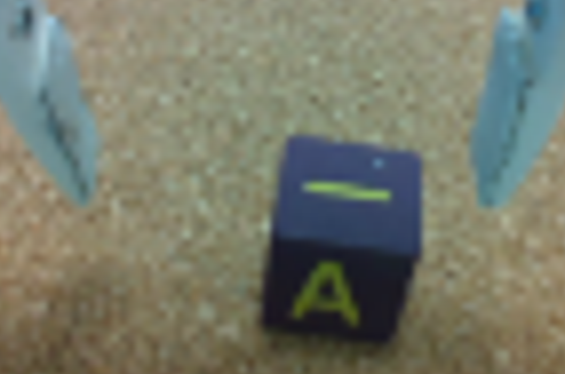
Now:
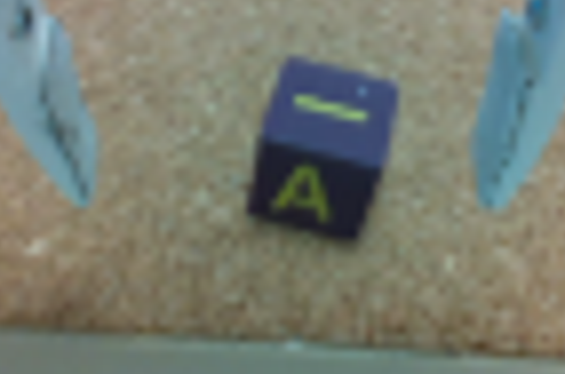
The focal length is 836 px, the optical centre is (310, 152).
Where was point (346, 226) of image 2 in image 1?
[377, 330]
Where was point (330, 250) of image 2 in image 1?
[362, 359]
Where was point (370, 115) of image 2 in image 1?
[392, 194]
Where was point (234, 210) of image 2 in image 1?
[245, 324]
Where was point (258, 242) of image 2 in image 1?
[278, 360]
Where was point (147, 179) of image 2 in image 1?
[137, 297]
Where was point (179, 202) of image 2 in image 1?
[179, 322]
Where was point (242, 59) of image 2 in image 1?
[231, 145]
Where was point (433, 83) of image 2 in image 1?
[446, 149]
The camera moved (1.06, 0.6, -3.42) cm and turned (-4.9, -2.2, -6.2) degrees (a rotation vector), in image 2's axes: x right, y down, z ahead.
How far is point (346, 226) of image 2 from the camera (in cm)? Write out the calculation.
Match in image 1: (377, 330)
Lens distortion: small
Without the rotation = (377, 330) rotated by (4.9, 2.2, 6.2) degrees = (393, 265)
Parallax in x = 393 - 346 = 47 px
Pixels from centre = 393 - 310 = 83 px
Depth = (focal length · move right - pixels from centre · move ahead) / parallax = (836 · 1.06 - 83 · (-3.42)) / 47 = (886.16 - (-283.86)) / 47 = 1170.02 / 47 = 24.9 cm
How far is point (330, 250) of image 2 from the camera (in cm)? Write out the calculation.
Match in image 1: (362, 359)
Lens distortion: small
Without the rotation = (362, 359) rotated by (4.9, 2.2, 6.2) degrees = (375, 291)
Parallax in x = 375 - 330 = 45 px
Pixels from centre = 375 - 310 = 65 px
Depth = (focal length · move right - pixels from centre · move ahead) / parallax = (836 · 1.06 - 65 · (-3.42)) / 45 = (886.16 - (-222.3)) / 45 = 1108.46 / 45 = 24.6 cm
